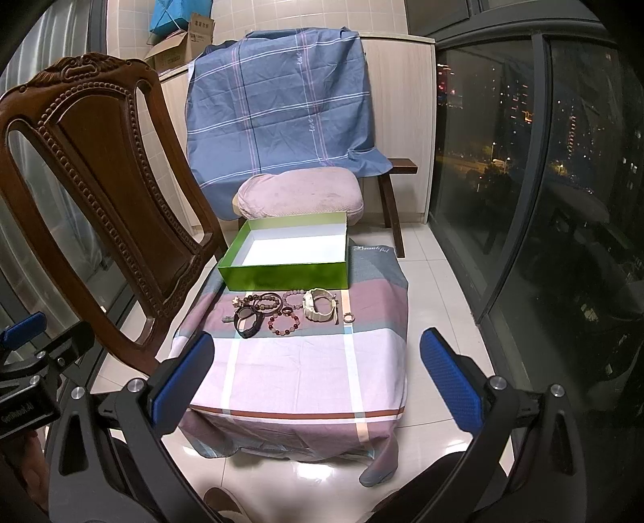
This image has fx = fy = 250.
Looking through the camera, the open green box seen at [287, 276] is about 0.496m away.
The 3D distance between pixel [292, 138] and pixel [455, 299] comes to 1.071m.
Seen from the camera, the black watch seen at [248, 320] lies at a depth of 0.473m.
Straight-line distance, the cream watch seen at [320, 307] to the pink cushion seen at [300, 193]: 0.388m.
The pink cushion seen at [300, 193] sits 0.724m from the camera.
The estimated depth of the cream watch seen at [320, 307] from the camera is 0.476m.
